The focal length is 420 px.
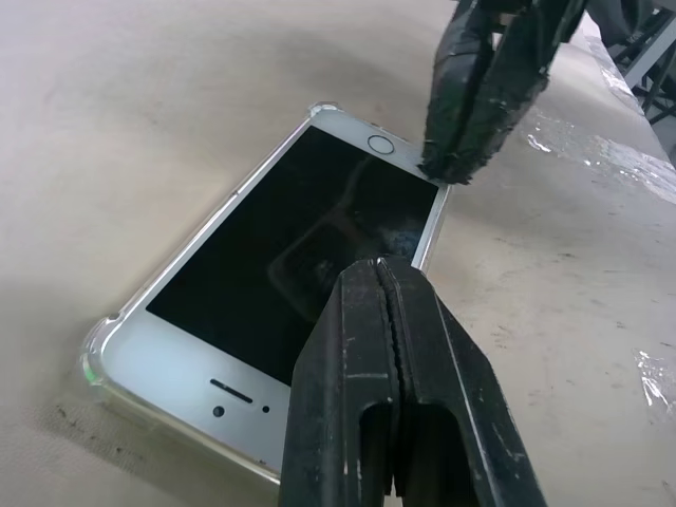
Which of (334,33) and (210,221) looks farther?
(334,33)

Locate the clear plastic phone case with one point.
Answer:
[96,364]

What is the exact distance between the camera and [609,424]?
0.109 metres

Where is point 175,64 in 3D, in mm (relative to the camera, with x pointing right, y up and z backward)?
(-64, 75, -162)

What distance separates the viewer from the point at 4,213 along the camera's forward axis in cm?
10.3

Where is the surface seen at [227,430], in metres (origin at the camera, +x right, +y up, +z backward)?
(-0.021, -0.034, -0.079)

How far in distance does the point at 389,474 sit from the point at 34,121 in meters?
0.138

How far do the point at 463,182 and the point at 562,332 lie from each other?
0.058 meters

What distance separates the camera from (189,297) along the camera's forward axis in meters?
0.097

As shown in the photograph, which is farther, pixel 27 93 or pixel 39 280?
pixel 27 93

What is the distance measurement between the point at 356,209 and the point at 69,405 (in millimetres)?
88

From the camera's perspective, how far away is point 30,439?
7.6 centimetres

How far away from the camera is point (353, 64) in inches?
7.90

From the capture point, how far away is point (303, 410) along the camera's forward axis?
61 mm

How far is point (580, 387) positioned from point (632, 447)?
1.8cm

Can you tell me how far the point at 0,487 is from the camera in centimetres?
7.0

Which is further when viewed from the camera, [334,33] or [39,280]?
[334,33]

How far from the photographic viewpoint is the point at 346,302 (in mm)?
77
